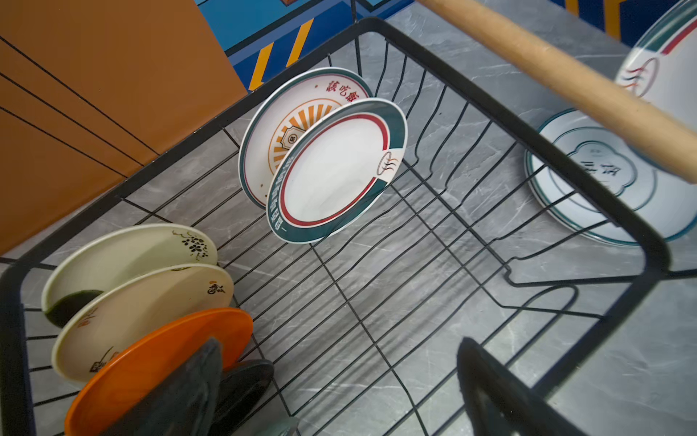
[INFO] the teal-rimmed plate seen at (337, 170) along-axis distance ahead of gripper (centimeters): 20.4
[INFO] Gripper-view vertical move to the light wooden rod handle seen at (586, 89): up
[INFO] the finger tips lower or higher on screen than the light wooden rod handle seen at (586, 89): lower
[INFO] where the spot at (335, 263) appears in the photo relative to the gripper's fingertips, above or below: above
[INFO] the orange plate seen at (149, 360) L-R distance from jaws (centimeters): 15.7 left
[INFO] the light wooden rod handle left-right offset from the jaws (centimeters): 15.1 right
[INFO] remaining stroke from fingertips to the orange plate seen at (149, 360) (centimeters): 7.1
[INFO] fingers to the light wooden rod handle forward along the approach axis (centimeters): 9.9
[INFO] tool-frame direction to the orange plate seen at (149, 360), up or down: down
